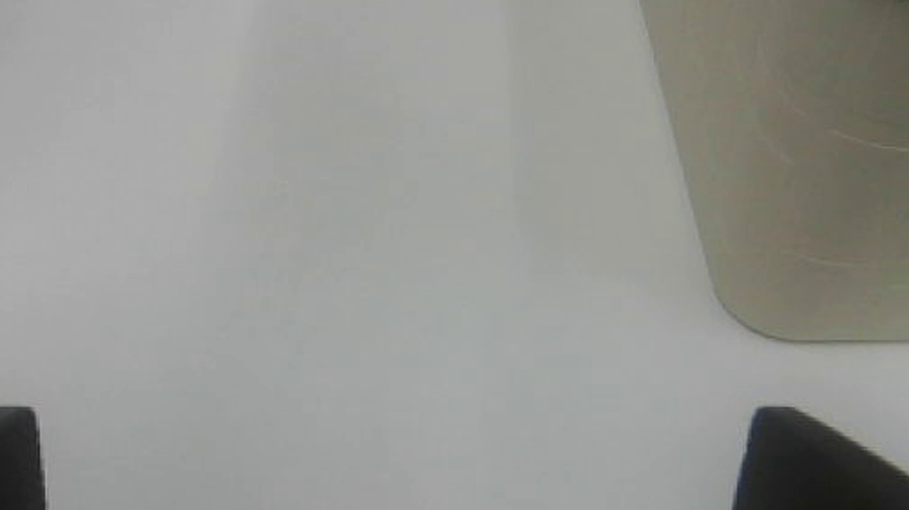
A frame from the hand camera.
Prompt: Suppose you drive the end effector forward by 0.13 m. Would you still come up short of the beige bin @ 788,125? True or false?
Response: True.

Prompt: In this picture, the beige bin @ 788,125 is left of the gripper or right?
Response: right

